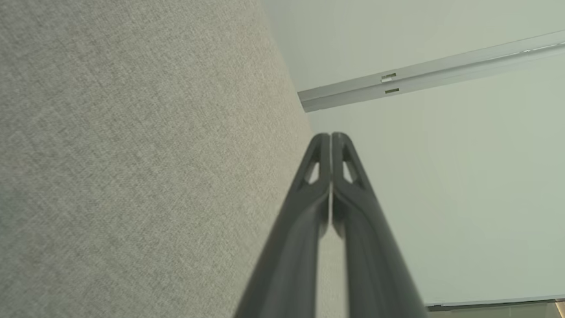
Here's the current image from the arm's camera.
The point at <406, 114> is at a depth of 73.5 centimetres.
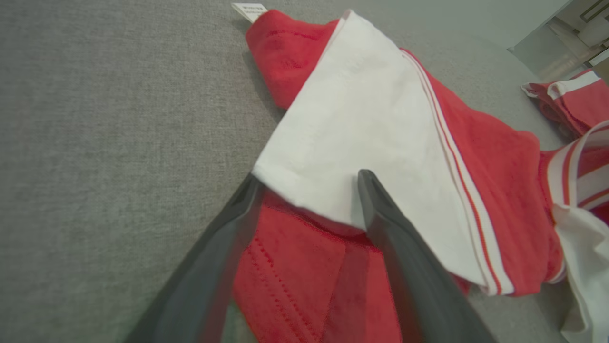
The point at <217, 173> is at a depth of 10.1 centimetres.
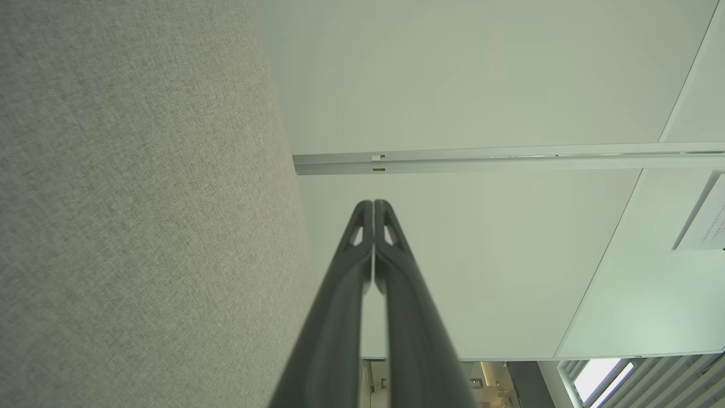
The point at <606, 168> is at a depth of 66.5 centimetres.
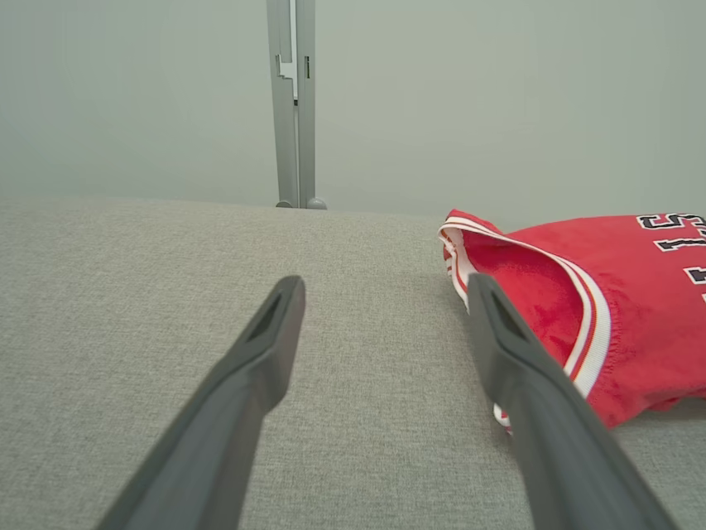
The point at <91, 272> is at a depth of 32.2 centimetres.
